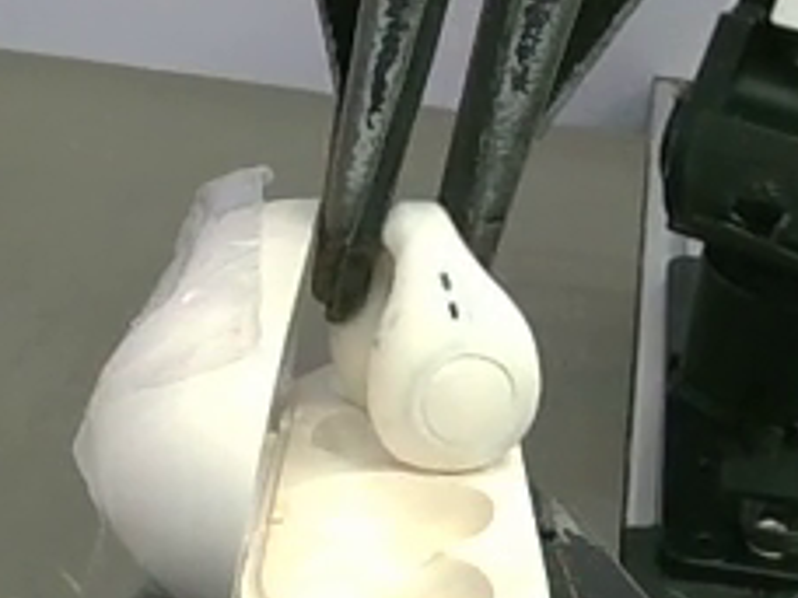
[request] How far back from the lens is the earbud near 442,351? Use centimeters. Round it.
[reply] The camera is 12 cm from the earbud near 442,351.
